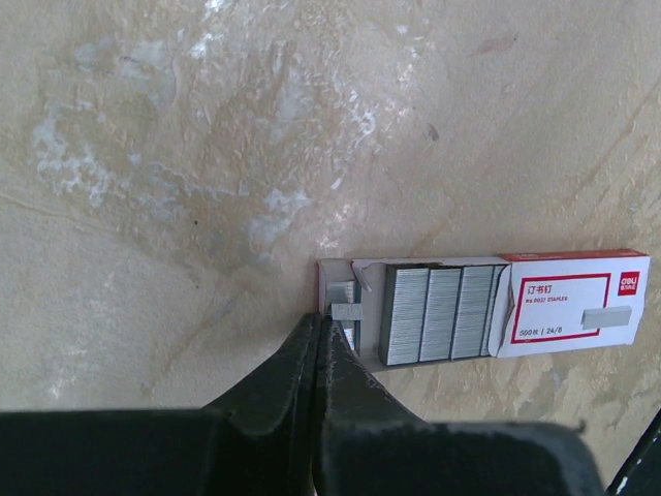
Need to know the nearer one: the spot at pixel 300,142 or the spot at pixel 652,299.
the spot at pixel 300,142

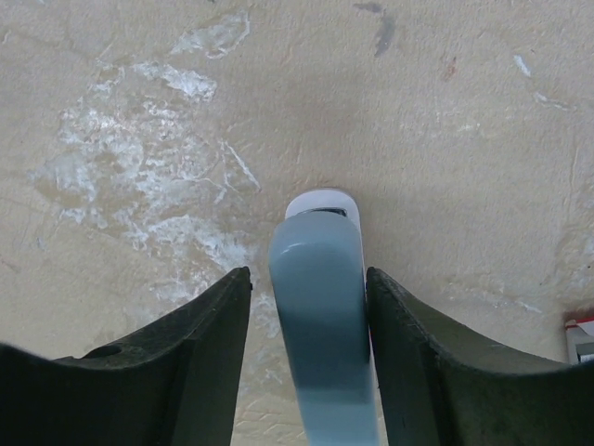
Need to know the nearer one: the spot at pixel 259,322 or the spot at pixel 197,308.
the spot at pixel 197,308

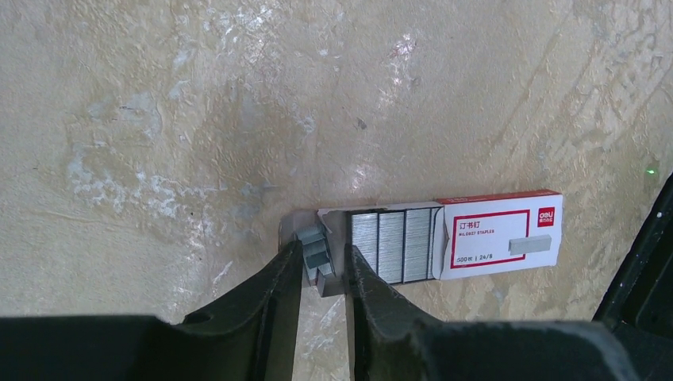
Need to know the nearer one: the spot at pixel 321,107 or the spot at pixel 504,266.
the spot at pixel 321,107

